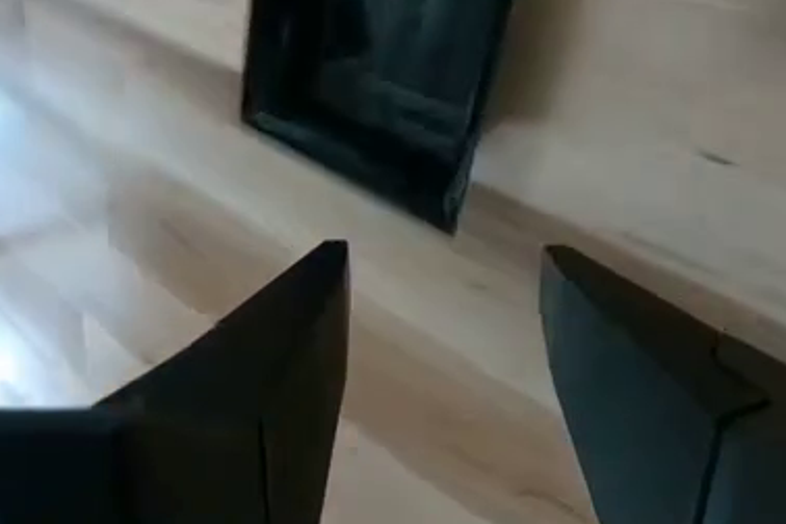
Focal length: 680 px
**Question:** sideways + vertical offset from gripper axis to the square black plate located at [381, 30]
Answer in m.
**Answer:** left: 0.013 and up: 0.032

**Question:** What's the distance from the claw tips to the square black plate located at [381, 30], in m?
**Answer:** 0.062

